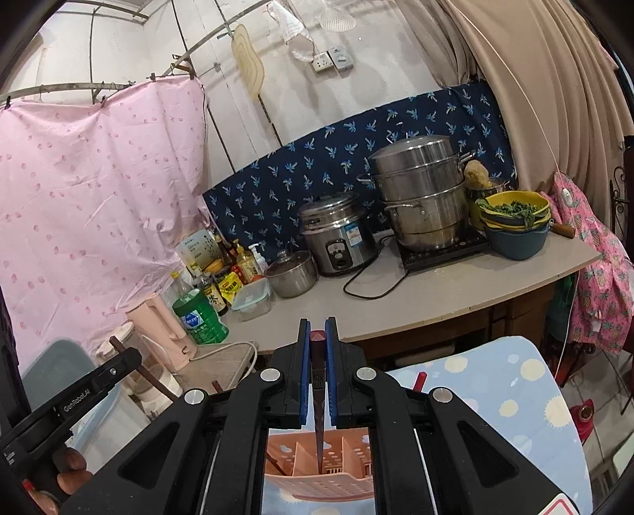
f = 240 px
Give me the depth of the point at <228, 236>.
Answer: About 120.5 cm from the camera.
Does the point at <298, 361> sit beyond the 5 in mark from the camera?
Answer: no
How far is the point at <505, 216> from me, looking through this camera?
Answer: The point at <505, 216> sits about 48.4 cm away.
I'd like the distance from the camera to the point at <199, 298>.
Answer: The camera is 71.8 cm from the point at <199, 298>.
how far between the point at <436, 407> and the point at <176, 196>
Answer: approx 116.0 cm
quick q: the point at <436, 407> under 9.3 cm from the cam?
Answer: yes
